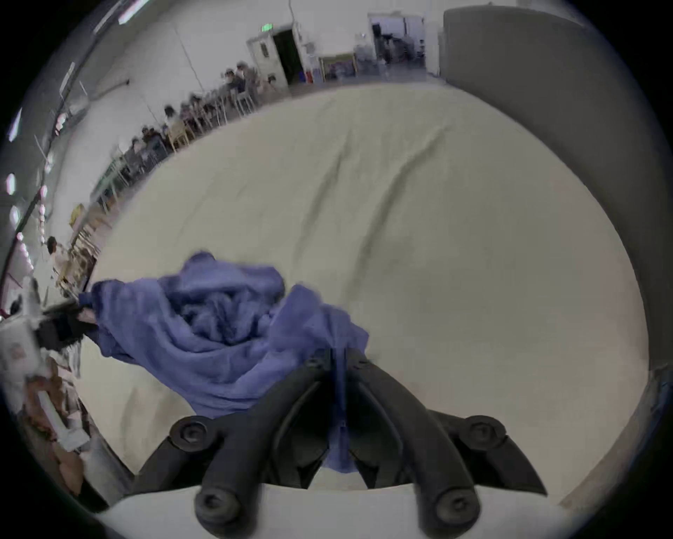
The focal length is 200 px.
Query: Estimate how far from the lens the spot at [497, 313] is. Answer in a sentence.
Result: The photo places the spot at [497, 313] at a depth of 6.0 inches.
Query: Depth to the spot at [443, 288], please. Answer in a sentence.
Result: Measured from the camera, the spot at [443, 288] is 7.1 inches away.
Query: Which is further off, the spot at [472, 379] or the spot at [430, 151]? Answer in a sentence.
Result: Comparing the spot at [430, 151] and the spot at [472, 379], the more distant object is the spot at [430, 151].
Query: Is the spot at [383, 121] nearer the camera than the spot at [494, 343] is? Return a boolean.
Result: false
Query: what depth is the spot at [410, 191] at
Answer in a sentence.
Result: The spot at [410, 191] appears at a camera distance of 9.9 inches.
